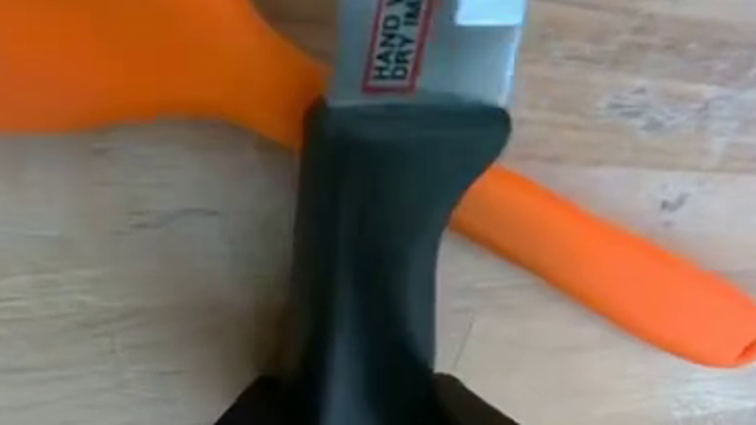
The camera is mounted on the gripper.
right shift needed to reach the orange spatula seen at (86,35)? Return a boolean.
False
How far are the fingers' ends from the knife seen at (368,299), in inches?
1.2 in
